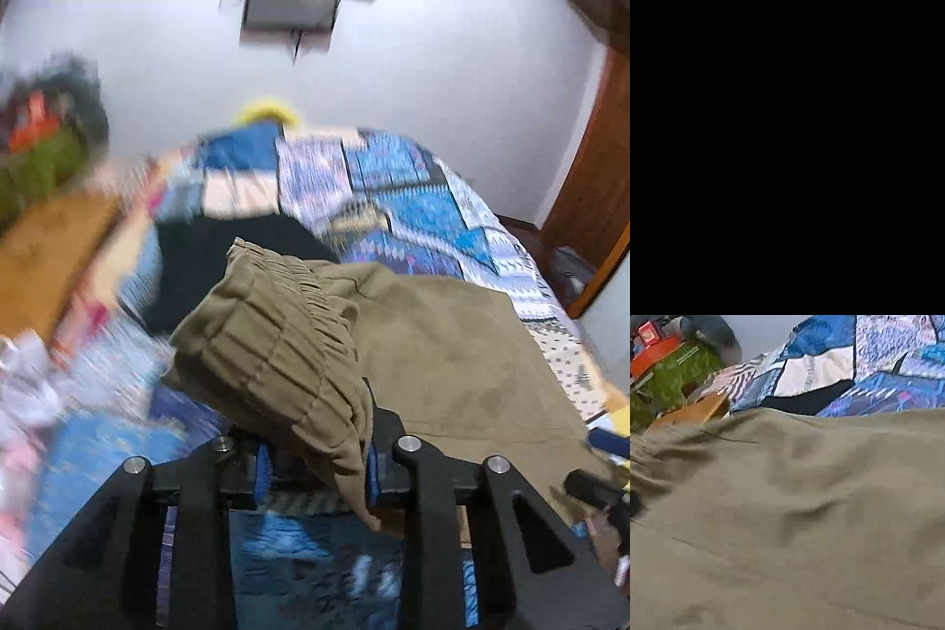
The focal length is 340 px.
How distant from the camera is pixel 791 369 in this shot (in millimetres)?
710

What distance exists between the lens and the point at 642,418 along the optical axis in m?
1.72

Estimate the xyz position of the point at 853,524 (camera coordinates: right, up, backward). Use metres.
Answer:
(0.034, -0.026, -0.167)

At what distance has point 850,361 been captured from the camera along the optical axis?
663 millimetres

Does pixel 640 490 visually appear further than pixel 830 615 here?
Yes

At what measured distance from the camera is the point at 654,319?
1525 millimetres

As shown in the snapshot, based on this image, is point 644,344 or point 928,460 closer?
point 928,460

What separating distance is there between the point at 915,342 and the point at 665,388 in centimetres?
127.1

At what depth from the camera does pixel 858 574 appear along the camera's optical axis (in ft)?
0.48

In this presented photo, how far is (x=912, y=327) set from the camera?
63.4 centimetres

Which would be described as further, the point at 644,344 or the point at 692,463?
the point at 644,344

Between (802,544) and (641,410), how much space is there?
1.76 m

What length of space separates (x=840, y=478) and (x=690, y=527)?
0.09m

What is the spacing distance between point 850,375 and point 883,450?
47.3 centimetres

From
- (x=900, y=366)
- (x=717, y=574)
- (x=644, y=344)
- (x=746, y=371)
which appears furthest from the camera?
(x=644, y=344)

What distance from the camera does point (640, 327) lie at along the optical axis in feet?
4.80

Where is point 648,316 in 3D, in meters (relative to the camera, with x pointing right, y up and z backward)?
(-0.750, 0.836, -1.520)

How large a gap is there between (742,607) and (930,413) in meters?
0.21

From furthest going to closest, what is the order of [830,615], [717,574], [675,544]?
[675,544], [717,574], [830,615]

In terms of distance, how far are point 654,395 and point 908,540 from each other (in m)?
1.67

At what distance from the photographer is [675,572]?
168mm

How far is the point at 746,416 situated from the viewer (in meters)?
0.27

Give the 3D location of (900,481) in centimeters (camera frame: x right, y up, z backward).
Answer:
(6.4, -0.4, -18.7)
